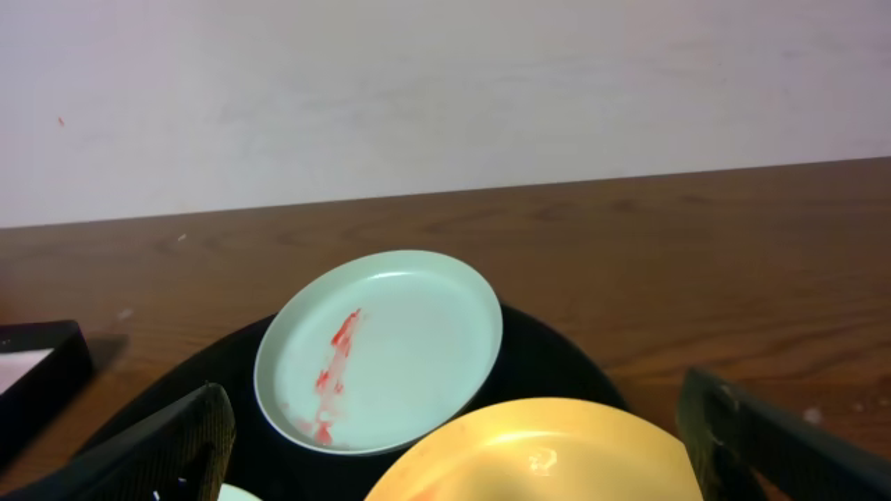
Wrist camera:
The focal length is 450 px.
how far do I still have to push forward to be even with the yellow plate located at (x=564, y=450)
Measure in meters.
Approx. 0.108 m.

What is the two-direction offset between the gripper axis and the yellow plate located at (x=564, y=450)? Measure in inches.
Right 2.6 in, down 5.2 in.

